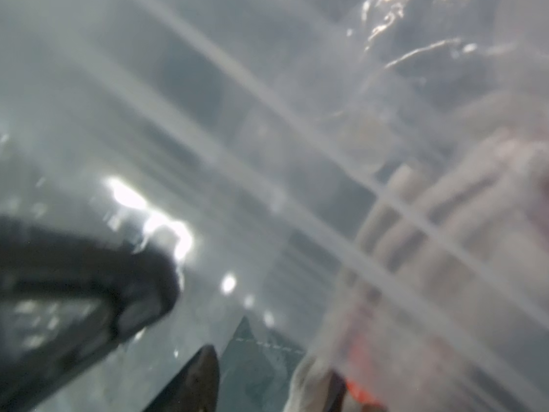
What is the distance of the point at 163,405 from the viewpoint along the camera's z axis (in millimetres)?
79

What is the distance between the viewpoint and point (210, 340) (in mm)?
393

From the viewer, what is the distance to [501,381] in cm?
18.5

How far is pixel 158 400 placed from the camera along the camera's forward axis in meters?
0.08

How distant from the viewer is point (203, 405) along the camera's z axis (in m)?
0.09

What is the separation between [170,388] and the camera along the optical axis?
83 millimetres
